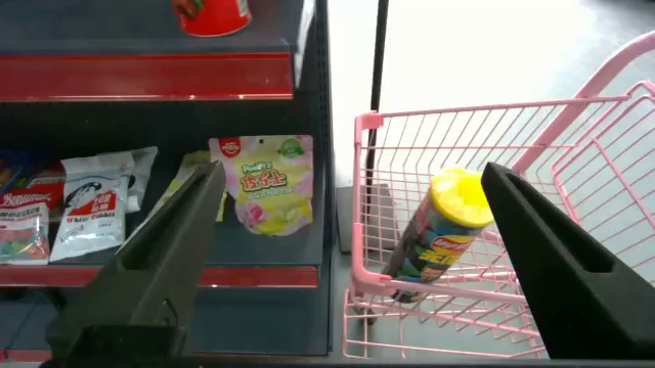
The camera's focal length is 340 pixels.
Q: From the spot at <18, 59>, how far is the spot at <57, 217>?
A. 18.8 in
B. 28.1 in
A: A
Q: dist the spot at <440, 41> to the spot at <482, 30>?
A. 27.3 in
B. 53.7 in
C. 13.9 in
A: C
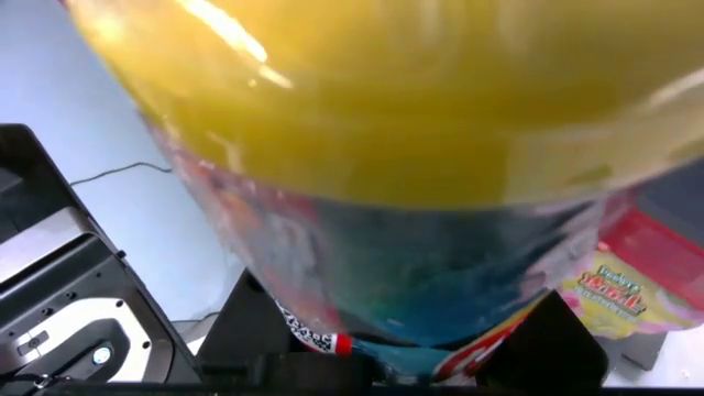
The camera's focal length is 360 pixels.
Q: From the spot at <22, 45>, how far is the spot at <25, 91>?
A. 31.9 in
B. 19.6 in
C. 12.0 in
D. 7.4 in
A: C
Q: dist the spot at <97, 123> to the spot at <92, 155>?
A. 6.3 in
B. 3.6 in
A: A
